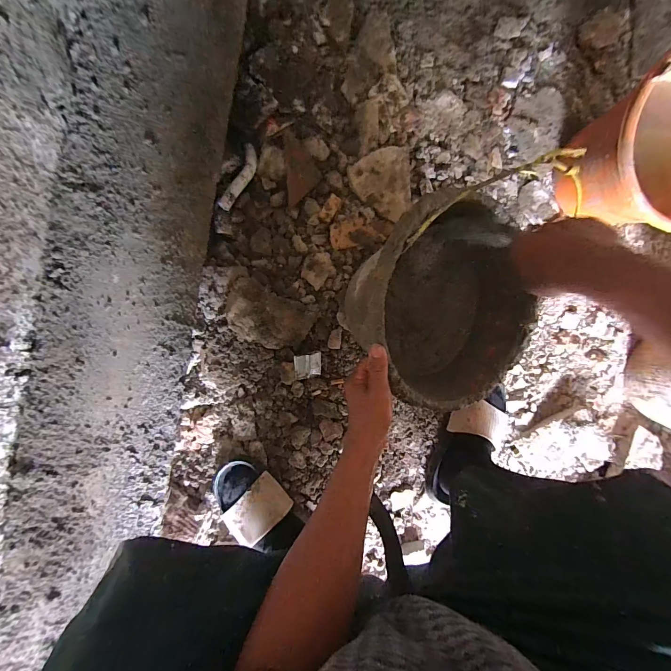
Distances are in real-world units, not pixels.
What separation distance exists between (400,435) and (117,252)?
575mm

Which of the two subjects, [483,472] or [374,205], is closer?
[483,472]

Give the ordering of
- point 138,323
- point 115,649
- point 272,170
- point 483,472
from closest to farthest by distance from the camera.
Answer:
1. point 115,649
2. point 483,472
3. point 138,323
4. point 272,170

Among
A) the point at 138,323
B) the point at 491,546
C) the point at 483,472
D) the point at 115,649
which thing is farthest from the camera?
the point at 138,323

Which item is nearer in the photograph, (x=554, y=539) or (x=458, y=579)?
(x=554, y=539)

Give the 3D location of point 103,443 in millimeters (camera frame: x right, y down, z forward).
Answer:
(-346, 162, 475)

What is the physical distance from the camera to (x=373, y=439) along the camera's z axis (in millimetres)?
357

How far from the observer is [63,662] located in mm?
230

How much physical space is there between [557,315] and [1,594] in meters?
1.066

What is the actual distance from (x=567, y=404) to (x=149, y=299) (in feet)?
2.688

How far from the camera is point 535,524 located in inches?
13.65

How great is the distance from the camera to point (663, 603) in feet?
0.847

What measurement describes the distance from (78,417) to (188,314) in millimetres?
216

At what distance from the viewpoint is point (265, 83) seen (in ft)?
1.861

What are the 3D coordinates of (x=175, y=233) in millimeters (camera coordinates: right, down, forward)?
(-240, -153, 475)

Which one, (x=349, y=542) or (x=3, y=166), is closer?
(x=349, y=542)

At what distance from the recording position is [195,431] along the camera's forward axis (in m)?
0.575

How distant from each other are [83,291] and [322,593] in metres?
0.491

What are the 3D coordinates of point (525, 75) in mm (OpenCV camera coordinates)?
(376, -516, 629)

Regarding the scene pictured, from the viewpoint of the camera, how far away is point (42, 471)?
1.512 ft

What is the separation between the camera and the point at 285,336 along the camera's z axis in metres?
0.573

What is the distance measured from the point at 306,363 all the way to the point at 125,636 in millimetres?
394

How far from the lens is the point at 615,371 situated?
67.5cm
